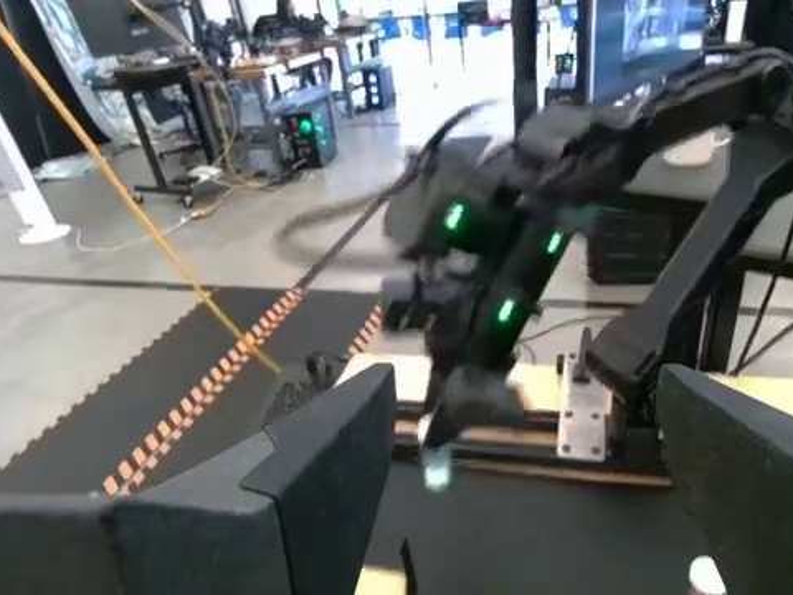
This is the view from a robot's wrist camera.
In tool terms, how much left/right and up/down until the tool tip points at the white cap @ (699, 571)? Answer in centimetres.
The move is 16.2 cm to the right and 27.8 cm down.

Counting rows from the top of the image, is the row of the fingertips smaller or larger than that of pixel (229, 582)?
The row number is smaller for the fingertips.

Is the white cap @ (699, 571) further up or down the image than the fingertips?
The white cap @ (699, 571) is further down in the image.

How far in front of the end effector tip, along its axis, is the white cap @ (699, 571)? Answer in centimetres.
It's 21.8 cm.

